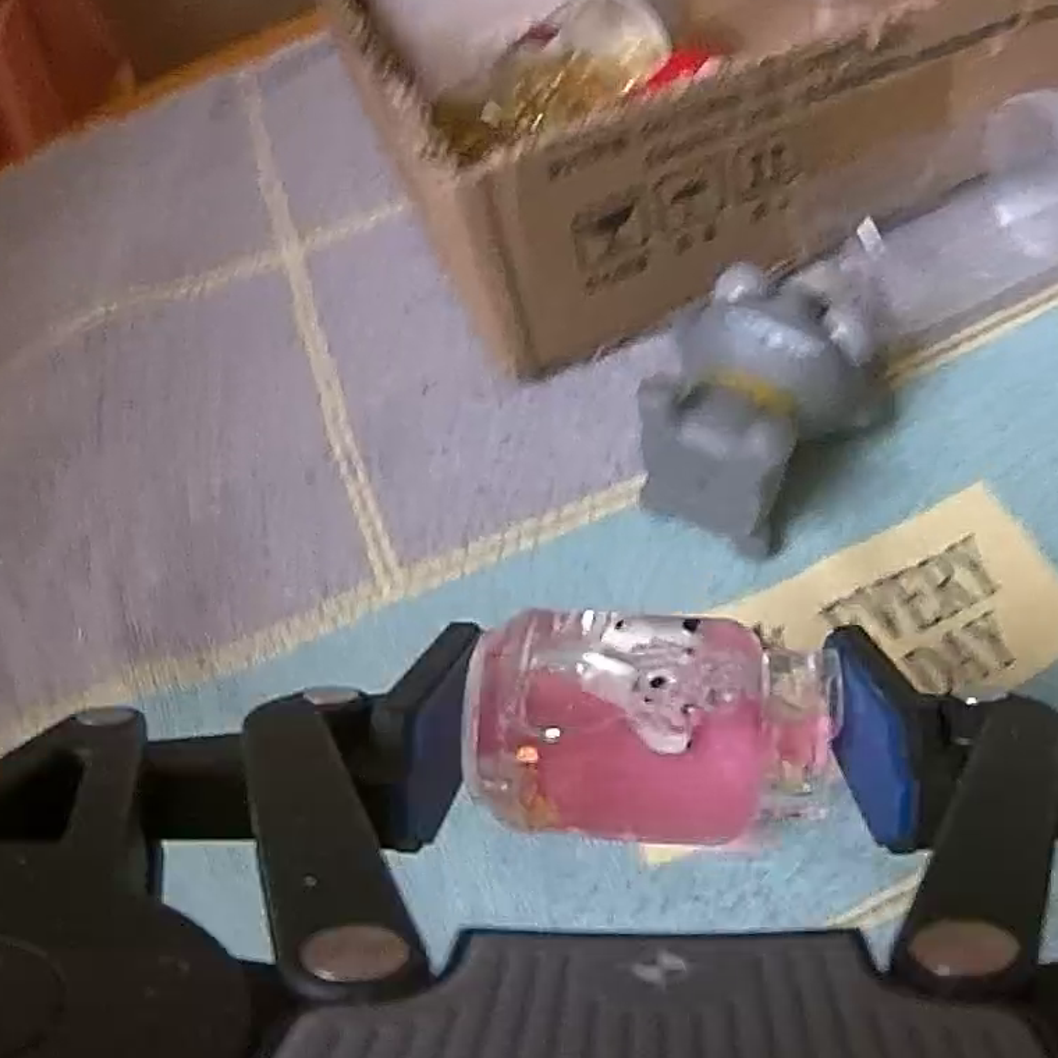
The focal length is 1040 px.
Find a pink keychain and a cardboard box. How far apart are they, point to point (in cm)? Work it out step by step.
Pink keychain: pixel (597, 720), depth ≈ 12.6 cm
Cardboard box: pixel (567, 242), depth ≈ 26.6 cm
Offset across the image ≈ 8.3 cm
Depth offset = 26.6 − 12.6 = 14.0 cm
Straight-line distance = √(offset across the image² + depth offset²) = √(8.3² + 14.0²) = 16.3 cm
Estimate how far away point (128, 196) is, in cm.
37.9
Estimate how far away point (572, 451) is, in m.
0.281
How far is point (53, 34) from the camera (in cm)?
62.7
